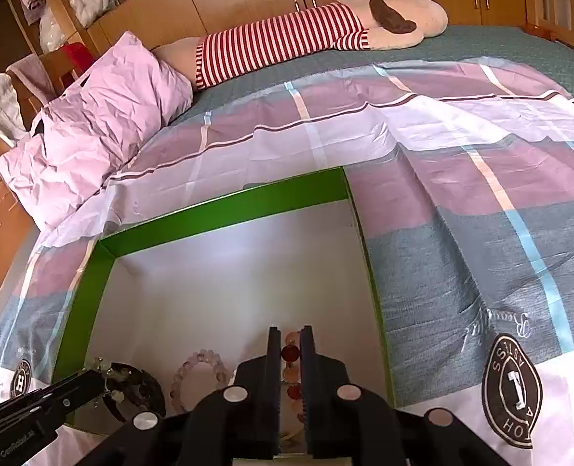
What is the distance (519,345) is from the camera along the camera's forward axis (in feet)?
0.510

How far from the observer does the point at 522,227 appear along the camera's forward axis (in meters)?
0.223

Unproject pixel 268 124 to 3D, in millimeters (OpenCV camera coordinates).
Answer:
(-34, -194, 505)

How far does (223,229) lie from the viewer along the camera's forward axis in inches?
11.21

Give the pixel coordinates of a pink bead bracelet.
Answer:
(201, 370)

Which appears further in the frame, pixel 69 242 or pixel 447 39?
pixel 447 39

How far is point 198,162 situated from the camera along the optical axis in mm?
489

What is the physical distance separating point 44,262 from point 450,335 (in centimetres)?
69.2

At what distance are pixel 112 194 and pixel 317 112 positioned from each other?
0.411 m

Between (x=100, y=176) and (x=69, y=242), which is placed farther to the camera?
(x=100, y=176)

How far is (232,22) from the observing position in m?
0.908

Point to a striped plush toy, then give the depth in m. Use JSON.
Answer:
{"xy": [306, 37], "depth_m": 0.760}

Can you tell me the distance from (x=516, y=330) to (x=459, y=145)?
25.5cm

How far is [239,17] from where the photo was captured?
2.935ft

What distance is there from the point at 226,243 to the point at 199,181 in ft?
0.614

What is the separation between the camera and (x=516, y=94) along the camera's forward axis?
38.8cm

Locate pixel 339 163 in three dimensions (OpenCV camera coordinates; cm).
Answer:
(6.5, -8.8, 36.5)

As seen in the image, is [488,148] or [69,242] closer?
[488,148]

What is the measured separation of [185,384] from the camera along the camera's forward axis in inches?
8.75
